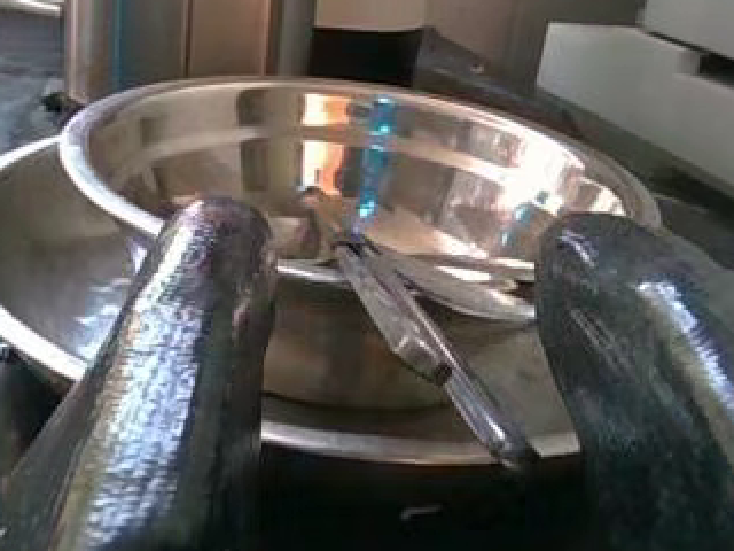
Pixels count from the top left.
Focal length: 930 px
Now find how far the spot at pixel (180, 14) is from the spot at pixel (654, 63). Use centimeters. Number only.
31.3
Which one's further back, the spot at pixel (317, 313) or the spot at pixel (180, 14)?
spot at pixel (180, 14)
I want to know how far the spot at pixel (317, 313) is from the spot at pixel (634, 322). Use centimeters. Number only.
10.5
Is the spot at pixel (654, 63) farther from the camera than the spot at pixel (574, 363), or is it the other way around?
spot at pixel (654, 63)
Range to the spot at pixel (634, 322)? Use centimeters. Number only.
7.8
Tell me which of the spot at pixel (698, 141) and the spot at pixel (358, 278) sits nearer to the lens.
spot at pixel (358, 278)
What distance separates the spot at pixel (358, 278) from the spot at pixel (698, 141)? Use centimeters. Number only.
40.3
